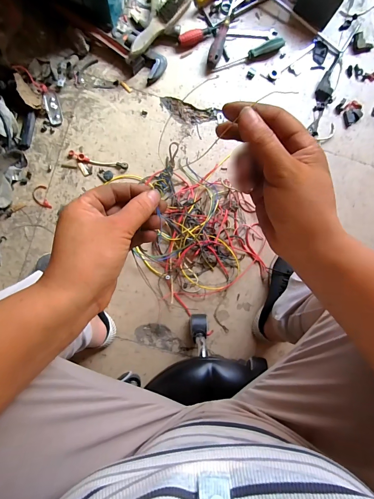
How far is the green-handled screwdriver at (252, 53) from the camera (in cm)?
70.1
